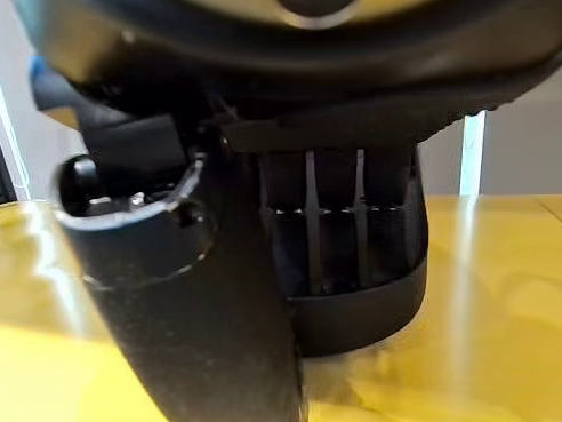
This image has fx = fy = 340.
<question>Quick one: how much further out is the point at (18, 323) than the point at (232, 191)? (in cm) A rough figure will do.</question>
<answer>16</answer>
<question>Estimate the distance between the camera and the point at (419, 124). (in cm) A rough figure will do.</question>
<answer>7</answer>
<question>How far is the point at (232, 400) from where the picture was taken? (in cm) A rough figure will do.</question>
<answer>7</answer>
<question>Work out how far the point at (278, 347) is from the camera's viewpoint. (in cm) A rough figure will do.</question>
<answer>7</answer>
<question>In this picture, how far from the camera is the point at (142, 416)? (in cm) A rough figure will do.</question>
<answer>14</answer>
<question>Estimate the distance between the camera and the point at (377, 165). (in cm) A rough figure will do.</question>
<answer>11</answer>
